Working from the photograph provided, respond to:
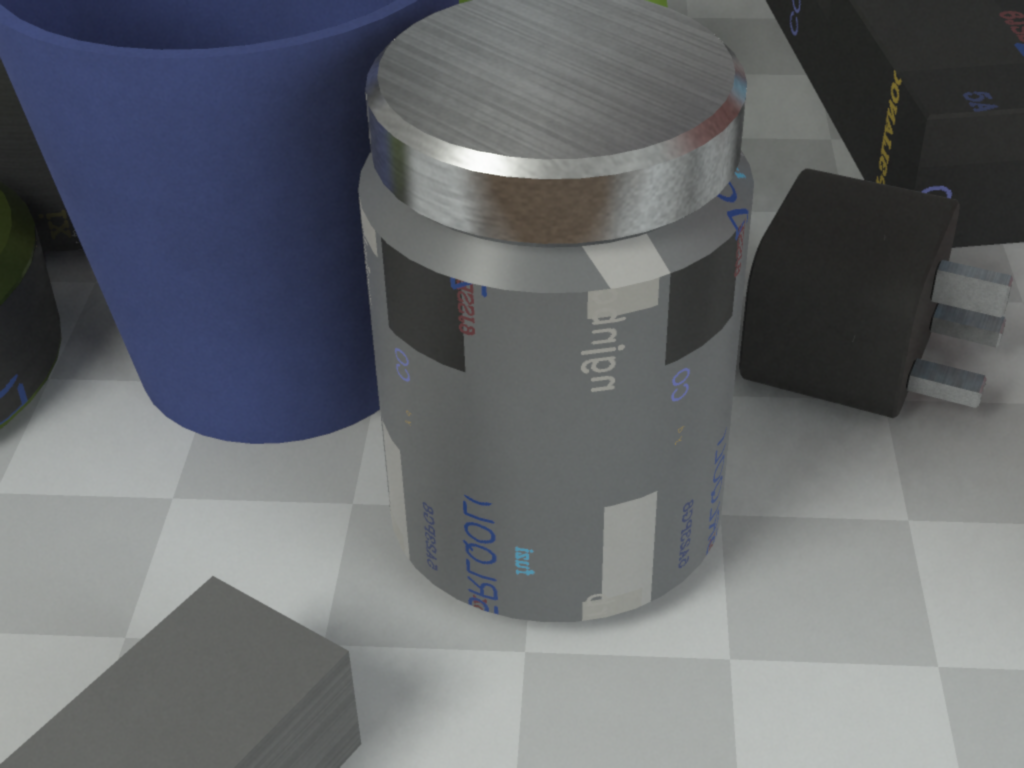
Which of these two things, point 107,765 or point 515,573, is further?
point 515,573

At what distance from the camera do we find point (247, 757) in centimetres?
22.3

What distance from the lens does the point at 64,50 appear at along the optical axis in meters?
0.245

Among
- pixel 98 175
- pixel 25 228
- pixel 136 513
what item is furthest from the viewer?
pixel 25 228

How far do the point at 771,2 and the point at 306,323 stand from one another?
9.33 inches

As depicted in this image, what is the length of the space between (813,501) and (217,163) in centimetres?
13.3

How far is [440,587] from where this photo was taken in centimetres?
27.2

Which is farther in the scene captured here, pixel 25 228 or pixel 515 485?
pixel 25 228

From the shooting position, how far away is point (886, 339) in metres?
0.297

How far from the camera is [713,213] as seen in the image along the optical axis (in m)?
0.229

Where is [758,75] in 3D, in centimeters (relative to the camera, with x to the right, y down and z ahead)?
(7.2, -9.0, 43.4)

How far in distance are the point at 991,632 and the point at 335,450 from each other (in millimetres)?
134

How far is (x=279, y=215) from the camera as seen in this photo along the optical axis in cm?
26.8

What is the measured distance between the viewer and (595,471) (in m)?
0.243

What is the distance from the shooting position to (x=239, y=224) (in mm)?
268

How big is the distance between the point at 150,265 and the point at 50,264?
0.098 meters

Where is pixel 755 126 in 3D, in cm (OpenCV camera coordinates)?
(6.7, -7.1, 41.1)

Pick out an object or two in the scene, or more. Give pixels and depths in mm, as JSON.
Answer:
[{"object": "jar", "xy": [556, 297], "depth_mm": 220}]
